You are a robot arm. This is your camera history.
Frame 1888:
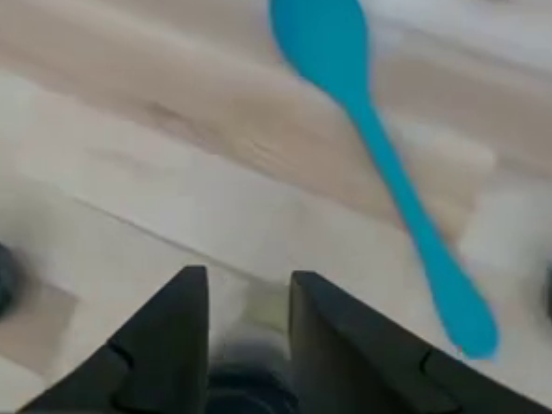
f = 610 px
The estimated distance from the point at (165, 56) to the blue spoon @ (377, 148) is 4.0 inches.
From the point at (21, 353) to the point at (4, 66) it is 5.6 inches.
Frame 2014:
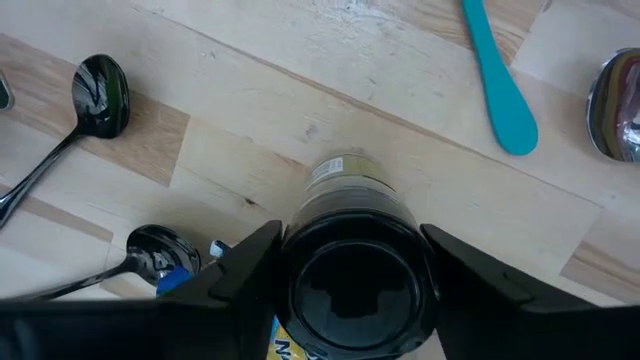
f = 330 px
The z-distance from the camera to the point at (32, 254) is 8.6 inches.
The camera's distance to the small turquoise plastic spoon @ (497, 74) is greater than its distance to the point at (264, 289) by 3.2 inches.
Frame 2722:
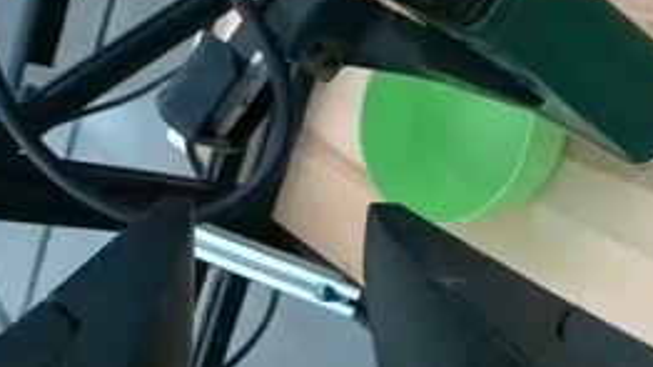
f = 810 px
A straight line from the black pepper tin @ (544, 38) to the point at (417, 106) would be 10.7 inches long.
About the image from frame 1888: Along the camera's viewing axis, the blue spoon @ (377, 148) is 10.2 inches out.
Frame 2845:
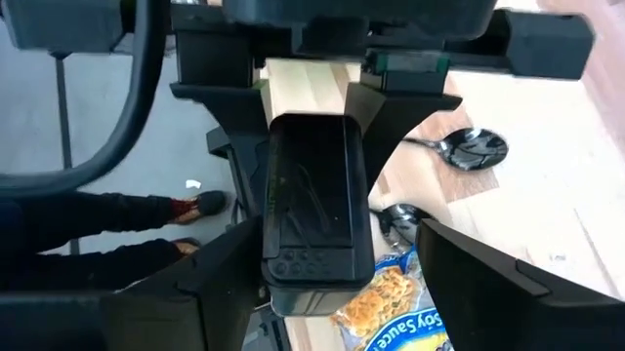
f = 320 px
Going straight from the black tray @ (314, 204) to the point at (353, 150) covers 0.9 inches.
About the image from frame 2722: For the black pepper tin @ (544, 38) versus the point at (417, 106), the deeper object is the point at (417, 106).
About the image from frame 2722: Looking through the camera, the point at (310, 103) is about 23.3 inches away.
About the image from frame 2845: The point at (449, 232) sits 3.5 inches from the camera.
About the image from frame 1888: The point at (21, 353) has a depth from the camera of 11.4 inches.
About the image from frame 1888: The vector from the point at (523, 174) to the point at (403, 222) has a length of 2.0 inches.
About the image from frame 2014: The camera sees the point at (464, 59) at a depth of 6.4 inches.
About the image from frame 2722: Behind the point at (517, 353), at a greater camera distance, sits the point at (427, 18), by 6.2 inches.
